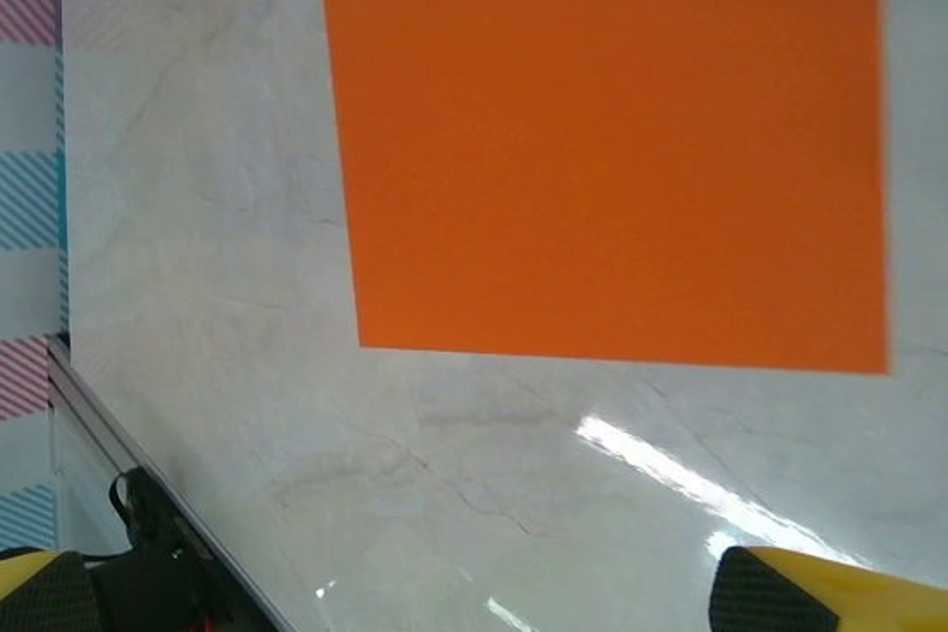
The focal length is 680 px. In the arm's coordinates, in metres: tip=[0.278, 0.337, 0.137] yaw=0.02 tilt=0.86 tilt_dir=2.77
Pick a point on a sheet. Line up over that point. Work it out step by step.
Sheet: at (613, 129)
Going straight down, the gripper lands at: (750, 404)
Error right in the image: about -0.041 m
Error up in the image: about 0.074 m
Image right, in the arm's axes = (cos(yaw), sin(yaw)) = (cos(0.02), sin(0.02)) = (1.000, 0.020)
Image up, in the arm's axes = (-sin(yaw), cos(yaw)) = (-0.020, 1.000)
Move = error right * image right + error up * image up = -0.041 * (1.000, 0.020) + 0.074 * (-0.020, 1.000) = (-0.042, 0.073) m
Target = tip + move = (0.278, 0.337) + (-0.042, 0.073) = (0.236, 0.410) m
Length of the move = sqrt((-0.042)^2 + 0.073^2) = 0.084 m
Lined up already (within 0.02 m)? 0.084 >= 0.02, so no
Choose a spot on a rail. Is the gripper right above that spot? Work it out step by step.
Rail: at (213, 543)
Going straight down, the gripper lands at: (750, 404)
Error right in the image: about -0.320 m
Error up in the image: about -0.157 m
Image right, in the arm's axes = (cos(yaw), sin(yaw)) = (cos(0.02), sin(0.02)) = (1.000, 0.020)
Image up, in the arm's axes = (-sin(yaw), cos(yaw)) = (-0.020, 1.000)
Move = error right * image right + error up * image up = -0.320 * (1.000, 0.020) + (-0.157) * (-0.020, 1.000) = (-0.317, -0.163) m
Target = tip + move = (0.278, 0.337) + (-0.317, -0.163) = (-0.039, 0.174) m
Length of the move = sqrt((-0.317)^2 + (-0.163)^2) = 0.356 m
Lined up (within 0.02 m)? 0.356 >= 0.02, so no
